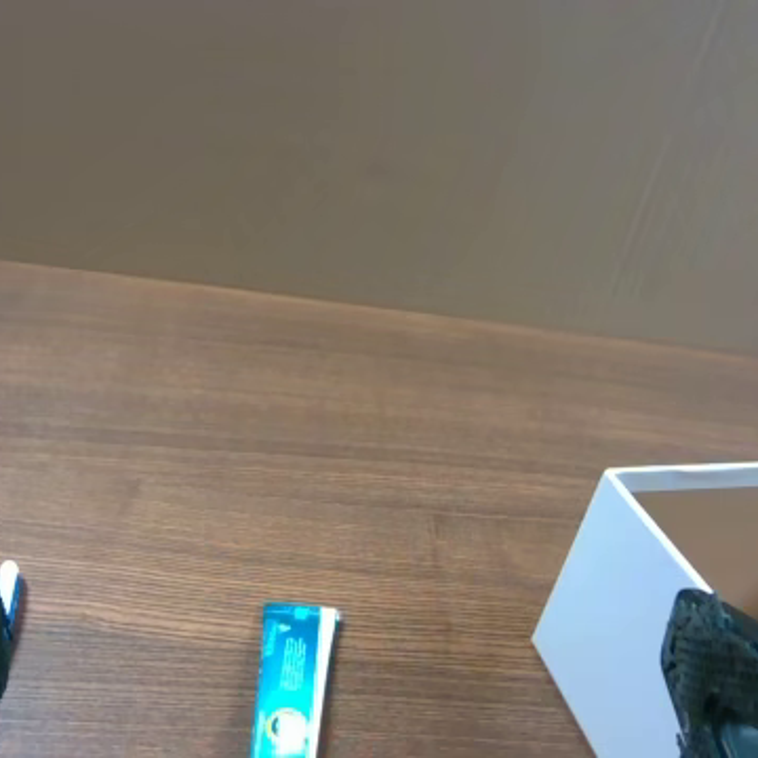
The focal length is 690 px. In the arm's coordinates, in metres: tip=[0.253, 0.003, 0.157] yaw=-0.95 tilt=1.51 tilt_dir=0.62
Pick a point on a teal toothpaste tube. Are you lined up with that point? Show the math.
Teal toothpaste tube: at (300, 624)
Where the gripper would land if it went straight down: below the picture
Error right in the picture ~ 0.006 m
Error up in the picture ~ 0.139 m
Picture right, in the arm's axes = (cos(yaw), sin(yaw)) = (cos(-0.95), sin(-0.95)) = (0.582, -0.813)
Picture up, in the arm's axes = (-sin(yaw), cos(yaw)) = (0.813, 0.582)
Move = error right * picture right + error up * picture up = 0.006 * (0.582, -0.813) + 0.139 * (0.813, 0.582) = (0.116, 0.076) m
Target = tip + move = (0.253, 0.003) + (0.116, 0.076) = (0.369, 0.079) m
Length of the move = sqrt(0.116**2 + 0.076**2) = 0.139 m
Lined up (within 0.02 m)? 0.139 >= 0.02, so no
